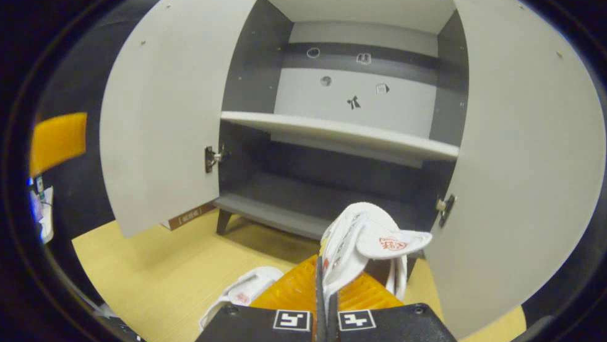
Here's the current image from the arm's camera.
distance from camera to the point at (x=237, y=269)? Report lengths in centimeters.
It's about 34.5cm away.
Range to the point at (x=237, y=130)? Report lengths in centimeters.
46.5cm from the camera.
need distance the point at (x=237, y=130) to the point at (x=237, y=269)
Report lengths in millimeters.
Around 361mm.
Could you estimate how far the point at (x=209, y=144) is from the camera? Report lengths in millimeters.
Around 383mm.
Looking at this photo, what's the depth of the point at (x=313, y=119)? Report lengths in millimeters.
Approximately 320mm.
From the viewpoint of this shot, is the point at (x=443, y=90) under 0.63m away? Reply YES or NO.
YES
